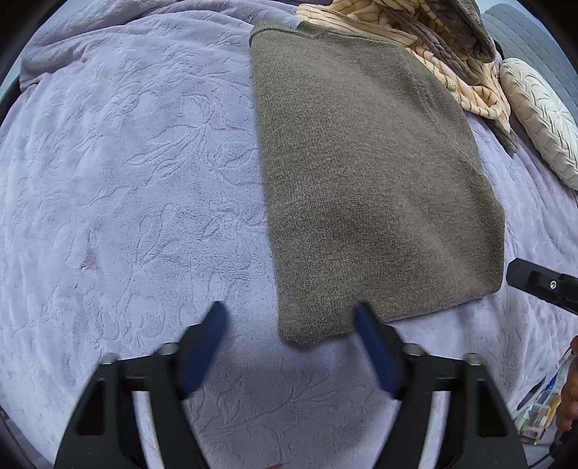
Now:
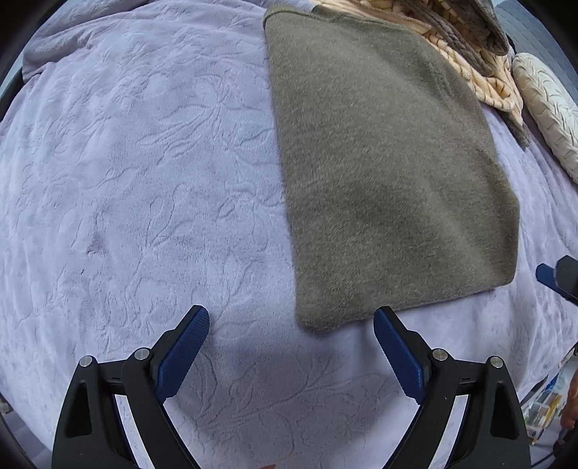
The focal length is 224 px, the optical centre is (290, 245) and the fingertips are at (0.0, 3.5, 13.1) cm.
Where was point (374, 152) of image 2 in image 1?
[350, 171]
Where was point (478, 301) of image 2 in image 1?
[465, 311]
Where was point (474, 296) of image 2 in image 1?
[460, 307]
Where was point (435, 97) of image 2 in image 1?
[418, 110]
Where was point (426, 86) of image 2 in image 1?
[409, 99]
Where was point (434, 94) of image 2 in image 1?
[417, 107]
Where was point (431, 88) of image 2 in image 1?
[413, 101]
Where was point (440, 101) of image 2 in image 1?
[423, 113]
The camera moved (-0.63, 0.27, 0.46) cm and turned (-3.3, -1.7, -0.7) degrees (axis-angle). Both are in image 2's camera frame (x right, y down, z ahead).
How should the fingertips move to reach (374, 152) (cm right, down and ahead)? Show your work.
Same point in image 1: (350, 171)
Lens distortion: too large to triangulate
Depth ≈ 11.0 cm
Right of the camera ≈ 4.6 cm
Down from the camera ≈ -5.1 cm
From the fingertips = (right, down, depth) - fingertips = (4.6, -5.1, 11.0) - (0.0, 3.5, 13.1) = (4.6, -8.6, -2.1) cm
Between the fingers? no
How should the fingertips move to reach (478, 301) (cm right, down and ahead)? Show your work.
Same point in image 1: (465, 311)
Lens distortion: too large to triangulate
Depth ≈ 13.7 cm
Right of the camera ≈ 16.1 cm
Down from the camera ≈ 4.7 cm
From the fingertips = (right, down, depth) - fingertips = (16.1, 4.7, 13.7) - (0.0, 3.5, 13.1) = (16.1, 1.2, 0.6) cm
Between the fingers? no
